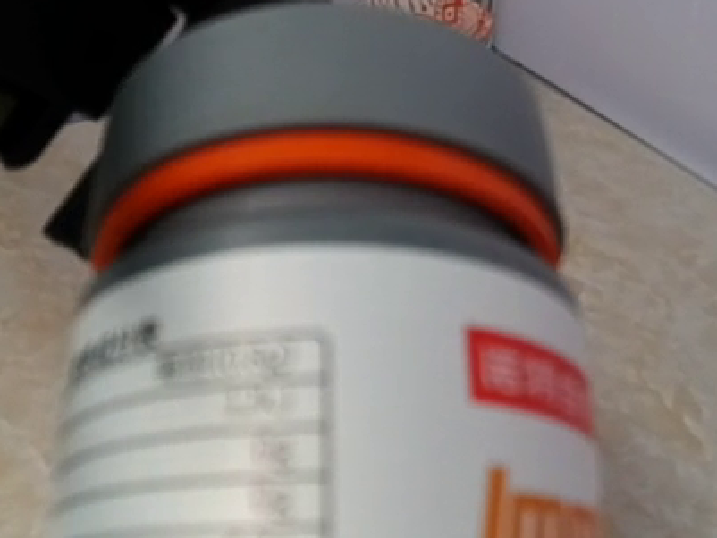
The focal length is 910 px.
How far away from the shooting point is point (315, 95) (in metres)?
0.08

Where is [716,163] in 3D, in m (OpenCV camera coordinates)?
(0.286, -0.082, 0.703)

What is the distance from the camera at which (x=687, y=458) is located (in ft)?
1.46

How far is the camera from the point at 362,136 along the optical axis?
7.5cm

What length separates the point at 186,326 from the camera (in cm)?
6.9

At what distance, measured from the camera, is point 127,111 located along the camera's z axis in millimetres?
88

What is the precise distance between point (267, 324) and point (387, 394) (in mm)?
10

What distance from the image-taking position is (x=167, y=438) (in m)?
0.07

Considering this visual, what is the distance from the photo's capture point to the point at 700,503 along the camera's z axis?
421mm

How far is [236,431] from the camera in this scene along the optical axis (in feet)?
0.21

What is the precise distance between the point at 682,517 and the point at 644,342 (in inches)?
5.02

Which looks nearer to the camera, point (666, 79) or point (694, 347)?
point (694, 347)

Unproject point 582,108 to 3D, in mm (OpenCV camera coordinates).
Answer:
(192, -136, 763)

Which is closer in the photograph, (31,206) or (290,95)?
(290,95)

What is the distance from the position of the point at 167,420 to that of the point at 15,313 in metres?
0.47

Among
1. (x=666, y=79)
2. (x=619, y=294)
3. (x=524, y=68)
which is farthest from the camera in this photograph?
(x=524, y=68)

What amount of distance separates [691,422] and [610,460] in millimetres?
57
